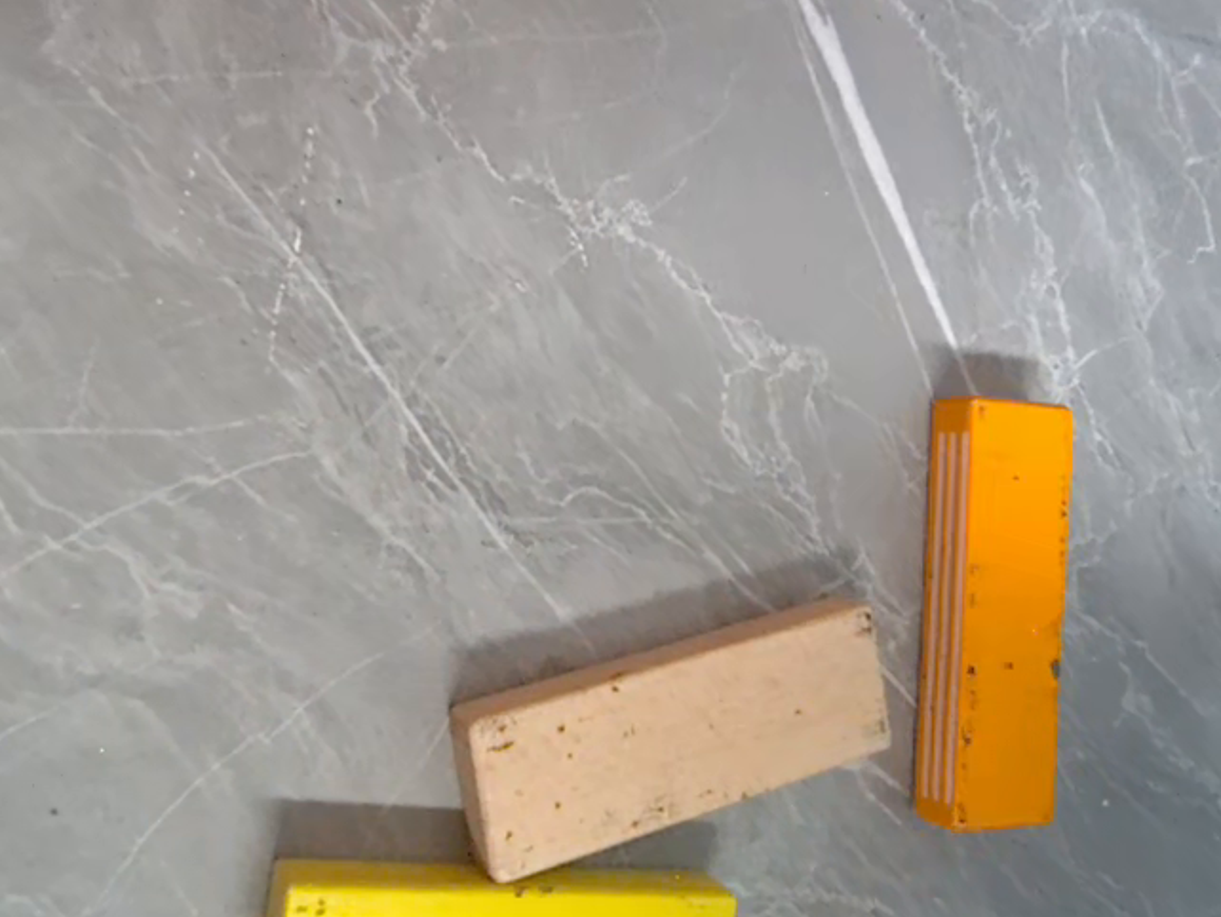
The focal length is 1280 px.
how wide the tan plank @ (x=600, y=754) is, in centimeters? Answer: 3.2 centimeters
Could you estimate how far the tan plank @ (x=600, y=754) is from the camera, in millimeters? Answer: 242 millimeters
